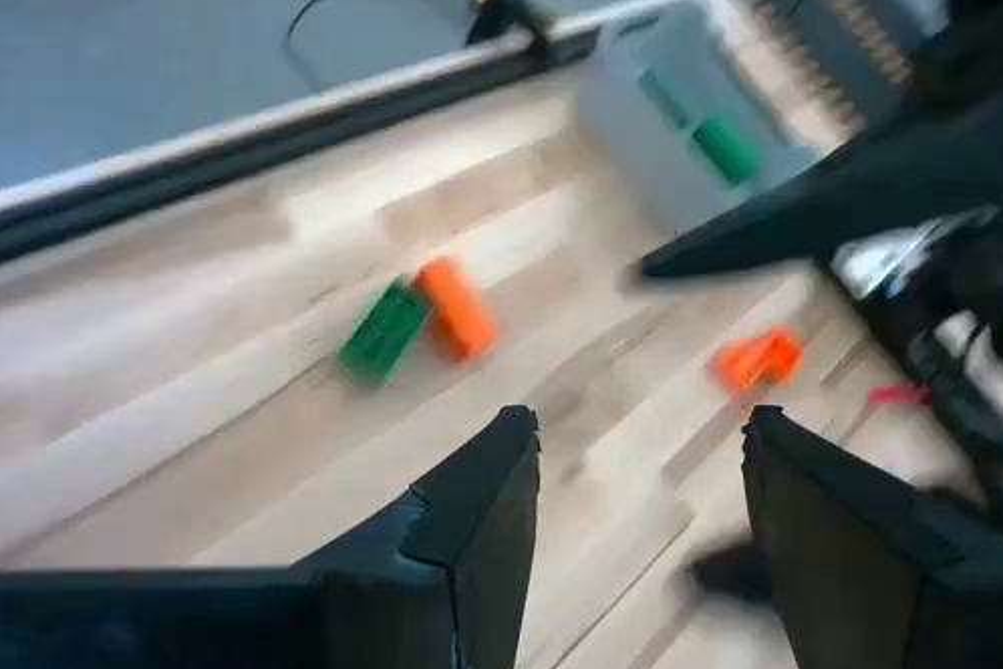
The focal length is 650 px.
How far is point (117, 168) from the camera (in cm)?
37.3
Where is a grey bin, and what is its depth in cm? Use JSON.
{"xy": [661, 59], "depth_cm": 62.4}
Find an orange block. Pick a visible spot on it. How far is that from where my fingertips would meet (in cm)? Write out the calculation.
Where the fingertips would meet: pixel (644, 434), depth ≈ 11.0 cm
Orange block: pixel (464, 317), depth ≈ 41.3 cm
Forward = object depth − fingertip depth = 41.3 − 11.0 = 30.3 cm
Right of the fingertips ≈ -8.6 cm
Down from the fingertips ≈ -2.1 cm
Distance = √(forward² + right² + down²) = √(30.3² + (-8.6)² + (-2.1)²) = 31.6 cm
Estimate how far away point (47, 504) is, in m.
0.313
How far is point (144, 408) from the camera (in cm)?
34.5
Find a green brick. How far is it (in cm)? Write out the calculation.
Position in the image: (391, 325)
Edge pixels: (355, 374), (416, 292)
Span in pixels = √((416 − 355)² + (374 − 292)²) = 102 px
True span ≈ 6.4 cm
Distance = focal length × true span ÷ span in pixels = 650 × 6.4 ÷ 102 = 40.8 cm
